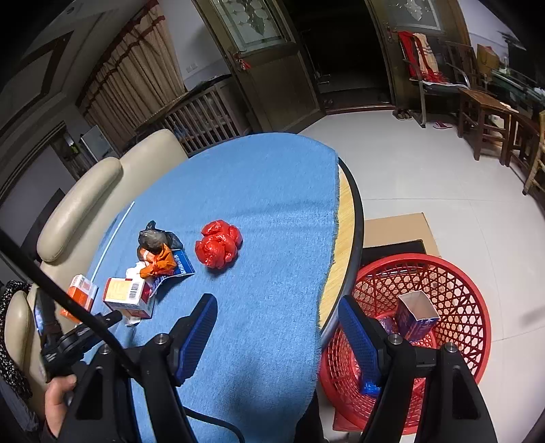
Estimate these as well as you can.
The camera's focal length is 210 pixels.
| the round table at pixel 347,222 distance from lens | 27.0 centimetres. |
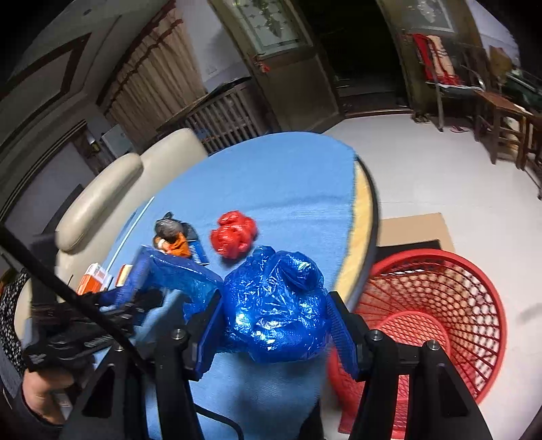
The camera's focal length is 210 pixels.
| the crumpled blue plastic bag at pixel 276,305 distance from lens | 9.9 centimetres. |
